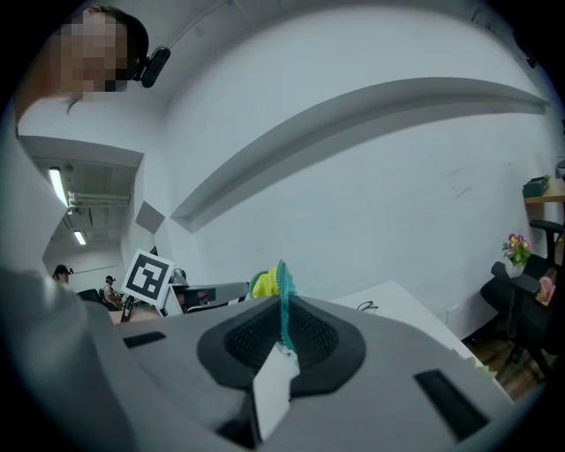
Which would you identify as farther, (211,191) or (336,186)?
(211,191)

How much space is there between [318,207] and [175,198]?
3.064 ft

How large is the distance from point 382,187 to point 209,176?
81.0cm

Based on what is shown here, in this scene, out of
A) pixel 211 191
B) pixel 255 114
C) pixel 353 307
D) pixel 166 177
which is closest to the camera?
pixel 353 307

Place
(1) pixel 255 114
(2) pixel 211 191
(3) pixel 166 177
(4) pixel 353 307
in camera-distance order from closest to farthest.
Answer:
(4) pixel 353 307 < (1) pixel 255 114 < (2) pixel 211 191 < (3) pixel 166 177

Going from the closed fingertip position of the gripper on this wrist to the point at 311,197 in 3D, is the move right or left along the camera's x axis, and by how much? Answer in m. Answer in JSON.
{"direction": "right", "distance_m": 0.124}

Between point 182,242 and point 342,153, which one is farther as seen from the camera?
point 182,242

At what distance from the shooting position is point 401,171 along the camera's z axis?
0.432 meters

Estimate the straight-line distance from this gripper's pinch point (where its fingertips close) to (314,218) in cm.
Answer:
50.8

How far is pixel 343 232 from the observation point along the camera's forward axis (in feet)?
1.776

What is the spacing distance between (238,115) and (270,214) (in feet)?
1.756

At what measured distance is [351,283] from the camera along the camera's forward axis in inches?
21.14

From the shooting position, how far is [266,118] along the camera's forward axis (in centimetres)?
47.3

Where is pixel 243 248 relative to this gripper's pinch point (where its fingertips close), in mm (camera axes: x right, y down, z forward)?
(-232, 61, 635)

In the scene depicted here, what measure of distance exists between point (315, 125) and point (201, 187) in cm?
67.4

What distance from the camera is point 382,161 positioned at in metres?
0.459

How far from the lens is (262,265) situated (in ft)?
2.294

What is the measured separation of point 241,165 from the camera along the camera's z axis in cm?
63.5

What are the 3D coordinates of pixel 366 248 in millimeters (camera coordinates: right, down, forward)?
(343, 84, 509)

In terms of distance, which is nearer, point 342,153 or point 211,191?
point 342,153

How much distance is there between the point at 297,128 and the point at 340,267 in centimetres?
64.2

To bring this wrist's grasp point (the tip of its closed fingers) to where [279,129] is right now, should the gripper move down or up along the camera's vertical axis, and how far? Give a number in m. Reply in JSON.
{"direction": "up", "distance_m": 0.464}

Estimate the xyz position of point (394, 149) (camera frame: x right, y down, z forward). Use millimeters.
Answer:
(471, -342, 432)

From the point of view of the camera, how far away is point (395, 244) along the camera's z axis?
0.462 m

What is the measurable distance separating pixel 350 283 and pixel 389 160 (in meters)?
0.566

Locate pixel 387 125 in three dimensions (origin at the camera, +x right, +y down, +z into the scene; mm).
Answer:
(468, -468, 427)

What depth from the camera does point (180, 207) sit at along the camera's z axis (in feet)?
2.525
